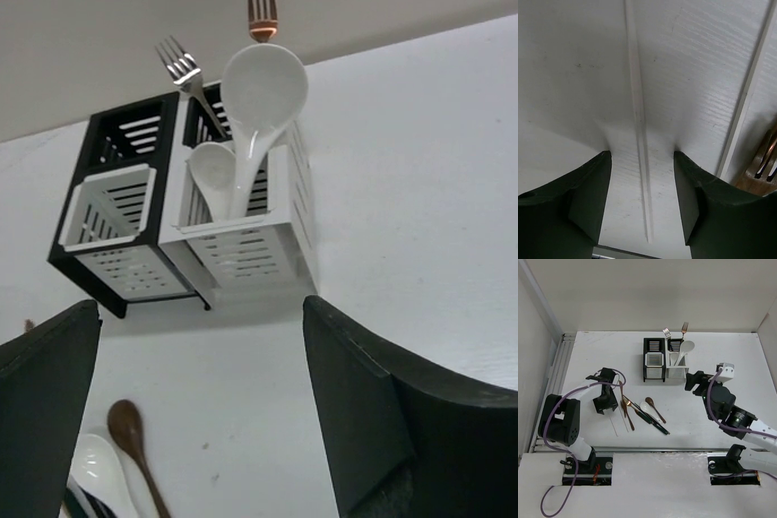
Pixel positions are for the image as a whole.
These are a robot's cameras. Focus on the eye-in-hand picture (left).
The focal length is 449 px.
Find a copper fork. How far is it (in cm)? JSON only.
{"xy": [259, 4], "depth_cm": 39.9}
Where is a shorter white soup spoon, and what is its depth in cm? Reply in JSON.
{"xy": [212, 173], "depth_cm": 39.2}
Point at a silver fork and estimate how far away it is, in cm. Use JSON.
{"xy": [180, 60], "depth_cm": 43.0}
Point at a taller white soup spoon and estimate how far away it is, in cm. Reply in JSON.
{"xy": [261, 88], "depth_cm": 33.7}
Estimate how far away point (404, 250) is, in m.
0.421
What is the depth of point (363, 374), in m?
0.088
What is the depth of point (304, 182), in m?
0.437
